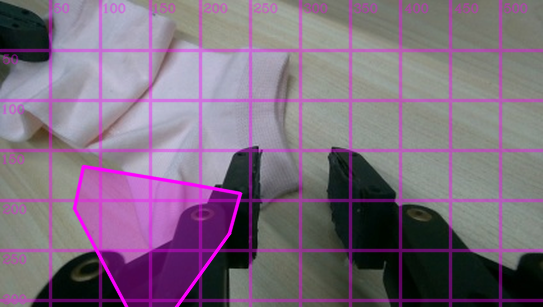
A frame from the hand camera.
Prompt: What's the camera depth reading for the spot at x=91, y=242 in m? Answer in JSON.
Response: {"answer_m": 0.12}

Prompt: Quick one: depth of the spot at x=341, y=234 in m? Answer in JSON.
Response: {"answer_m": 0.08}

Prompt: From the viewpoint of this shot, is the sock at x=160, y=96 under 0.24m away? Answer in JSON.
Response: {"answer": true}

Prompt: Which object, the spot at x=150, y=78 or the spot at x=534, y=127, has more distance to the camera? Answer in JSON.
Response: {"answer": "spot at x=150, y=78"}

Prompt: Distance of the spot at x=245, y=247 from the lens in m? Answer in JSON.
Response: {"answer_m": 0.07}

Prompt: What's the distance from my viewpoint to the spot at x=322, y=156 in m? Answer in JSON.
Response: {"answer_m": 0.12}

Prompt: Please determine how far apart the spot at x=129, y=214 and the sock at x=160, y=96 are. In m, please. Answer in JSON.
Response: {"answer_m": 0.06}

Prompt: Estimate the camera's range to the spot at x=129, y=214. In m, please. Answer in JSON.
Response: {"answer_m": 0.13}

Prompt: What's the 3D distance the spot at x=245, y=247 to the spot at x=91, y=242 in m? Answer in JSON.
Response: {"answer_m": 0.09}

